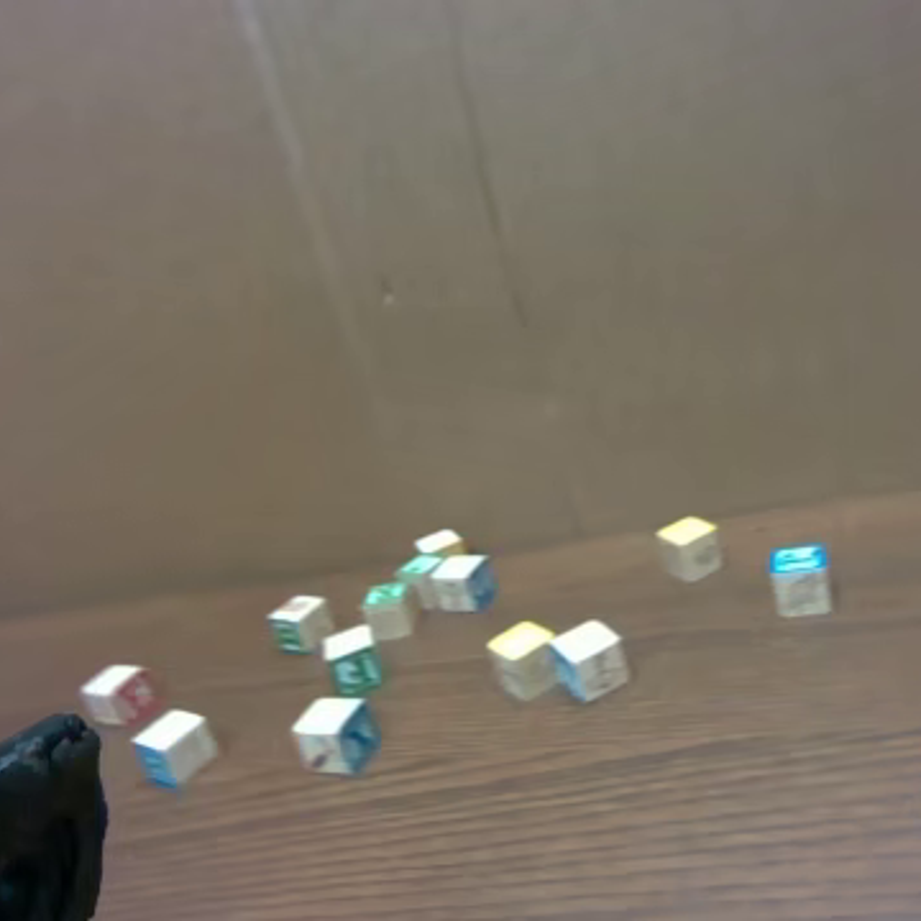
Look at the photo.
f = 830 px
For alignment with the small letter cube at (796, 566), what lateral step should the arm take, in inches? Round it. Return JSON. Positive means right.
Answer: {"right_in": 6}
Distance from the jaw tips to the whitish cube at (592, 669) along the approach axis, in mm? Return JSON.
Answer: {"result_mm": 296}
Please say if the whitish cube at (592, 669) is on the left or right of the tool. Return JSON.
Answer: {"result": "right"}
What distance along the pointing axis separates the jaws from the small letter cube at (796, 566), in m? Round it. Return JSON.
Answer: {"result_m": 0.34}
